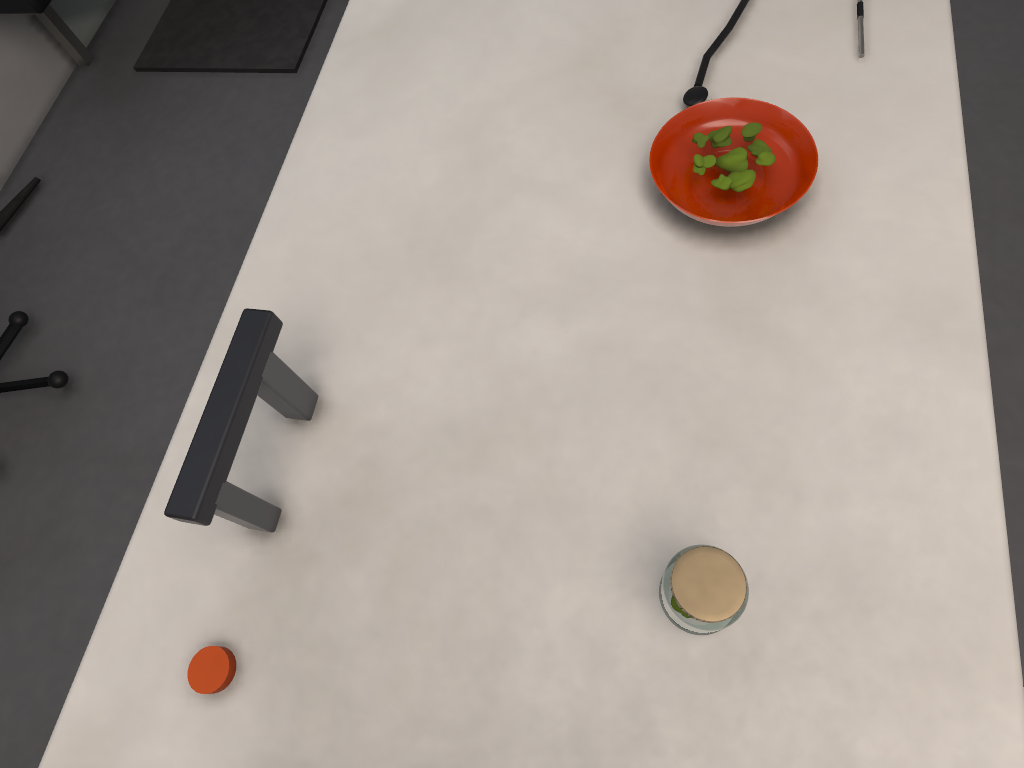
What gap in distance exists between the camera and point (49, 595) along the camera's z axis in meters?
1.84

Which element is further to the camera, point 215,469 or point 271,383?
point 271,383

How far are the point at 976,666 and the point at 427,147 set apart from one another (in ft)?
4.05

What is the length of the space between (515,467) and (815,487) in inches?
17.29

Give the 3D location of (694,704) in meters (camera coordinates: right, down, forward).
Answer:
(0.238, 0.418, 0.851)

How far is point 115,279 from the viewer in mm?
2293

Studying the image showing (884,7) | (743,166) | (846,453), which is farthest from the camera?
(884,7)

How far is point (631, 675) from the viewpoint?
87.6cm

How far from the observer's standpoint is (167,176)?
2.47m

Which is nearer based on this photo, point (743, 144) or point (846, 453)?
point (846, 453)

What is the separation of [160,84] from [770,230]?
264.9cm

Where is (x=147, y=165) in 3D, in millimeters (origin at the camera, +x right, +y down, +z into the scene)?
(-1401, -840, 2508)

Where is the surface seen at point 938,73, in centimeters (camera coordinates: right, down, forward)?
(79.1, -57.6, 121.0)

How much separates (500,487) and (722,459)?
33.8 centimetres

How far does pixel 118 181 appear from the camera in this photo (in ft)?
8.19

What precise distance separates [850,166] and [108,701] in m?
1.48

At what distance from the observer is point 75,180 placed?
253.4 centimetres

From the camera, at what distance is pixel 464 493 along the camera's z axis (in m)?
1.01

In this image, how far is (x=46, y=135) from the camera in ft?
8.76

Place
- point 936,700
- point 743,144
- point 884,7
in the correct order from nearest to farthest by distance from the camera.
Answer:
point 936,700 → point 743,144 → point 884,7

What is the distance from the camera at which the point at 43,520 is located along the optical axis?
1944 millimetres

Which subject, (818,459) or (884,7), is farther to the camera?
(884,7)

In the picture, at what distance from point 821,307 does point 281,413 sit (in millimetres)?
902
